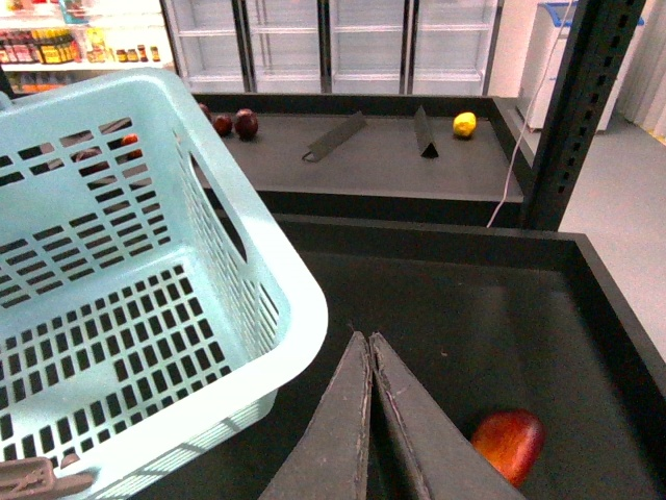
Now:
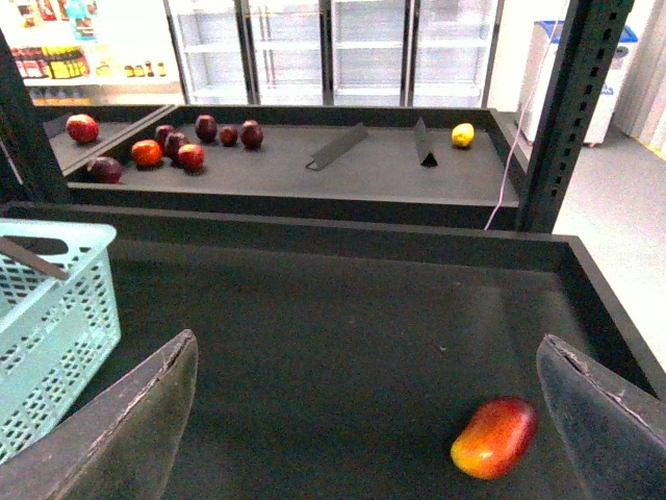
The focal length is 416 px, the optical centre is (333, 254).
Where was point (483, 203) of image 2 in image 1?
[486, 198]
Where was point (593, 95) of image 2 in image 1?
[606, 86]
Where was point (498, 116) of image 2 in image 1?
[501, 103]
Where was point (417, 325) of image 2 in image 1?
[418, 328]
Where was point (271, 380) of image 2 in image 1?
hidden
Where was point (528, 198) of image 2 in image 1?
[533, 194]
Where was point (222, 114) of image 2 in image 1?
[215, 102]
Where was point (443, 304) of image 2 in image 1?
[445, 306]
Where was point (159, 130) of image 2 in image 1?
hidden
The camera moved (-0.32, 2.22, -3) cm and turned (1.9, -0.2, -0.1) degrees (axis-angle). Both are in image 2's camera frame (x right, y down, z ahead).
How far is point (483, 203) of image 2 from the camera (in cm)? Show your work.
In image 1: (486, 198)
Lens distortion: small
Corrected for the turn = (486, 198) rotated by (-1.9, 0.2, 0.1) degrees = (487, 212)
Parallax in y = 212 - 203 = 9 px, too small to triangulate
Depth by eye ≈ 85.7 cm
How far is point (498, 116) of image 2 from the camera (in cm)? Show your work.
In image 1: (501, 103)
Lens distortion: small
Corrected for the turn = (501, 103) rotated by (-1.9, 0.2, 0.1) degrees = (501, 119)
Parallax in x = 501 - 498 = 3 px, too small to triangulate
Depth by eye ≈ 137.9 cm
